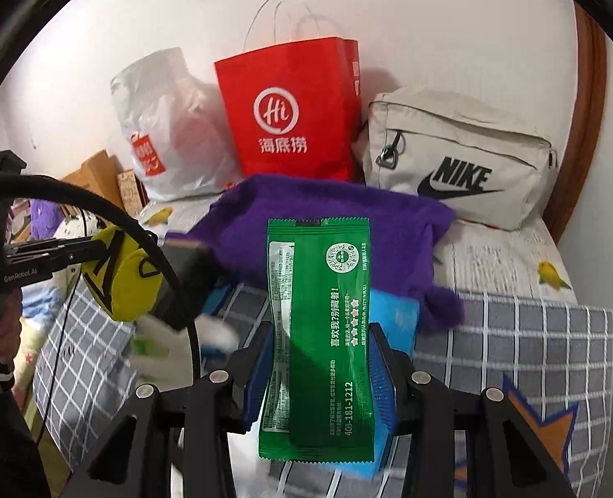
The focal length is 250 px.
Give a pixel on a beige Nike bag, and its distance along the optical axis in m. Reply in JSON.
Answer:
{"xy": [460, 161], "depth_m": 0.311}

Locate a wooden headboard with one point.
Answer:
(584, 148)

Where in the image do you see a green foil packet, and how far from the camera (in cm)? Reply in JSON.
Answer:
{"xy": [319, 314], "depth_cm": 11.1}

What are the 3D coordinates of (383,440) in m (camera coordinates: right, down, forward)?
(0.050, 0.128, 0.129)

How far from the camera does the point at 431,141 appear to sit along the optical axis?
1.060 ft

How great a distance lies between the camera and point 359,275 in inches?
4.60

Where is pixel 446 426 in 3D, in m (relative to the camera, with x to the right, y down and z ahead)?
(0.036, 0.047, 0.047)

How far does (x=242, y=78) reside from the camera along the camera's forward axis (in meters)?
0.356

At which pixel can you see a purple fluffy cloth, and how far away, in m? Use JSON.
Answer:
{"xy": [336, 200], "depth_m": 0.417}

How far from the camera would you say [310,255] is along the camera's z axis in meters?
0.123

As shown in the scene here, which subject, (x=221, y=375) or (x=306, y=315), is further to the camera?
(x=306, y=315)

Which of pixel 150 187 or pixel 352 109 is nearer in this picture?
pixel 352 109

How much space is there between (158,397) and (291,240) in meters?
0.093

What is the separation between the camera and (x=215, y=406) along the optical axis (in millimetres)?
59

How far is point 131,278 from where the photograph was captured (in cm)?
15.6

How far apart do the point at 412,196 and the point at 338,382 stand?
33.3cm

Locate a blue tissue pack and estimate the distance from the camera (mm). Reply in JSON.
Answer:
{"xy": [394, 314], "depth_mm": 197}

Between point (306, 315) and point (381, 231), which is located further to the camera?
point (381, 231)

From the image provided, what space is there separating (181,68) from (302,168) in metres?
0.320

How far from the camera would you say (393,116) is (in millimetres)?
341

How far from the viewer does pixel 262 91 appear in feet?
1.190

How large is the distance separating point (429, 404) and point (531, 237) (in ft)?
1.475
